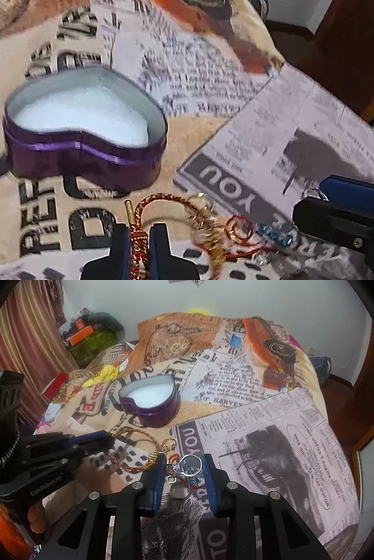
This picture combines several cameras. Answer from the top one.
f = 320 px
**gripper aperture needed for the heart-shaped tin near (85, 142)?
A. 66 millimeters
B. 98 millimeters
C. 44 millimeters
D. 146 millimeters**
B

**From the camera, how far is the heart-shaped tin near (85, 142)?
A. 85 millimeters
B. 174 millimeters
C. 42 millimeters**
B

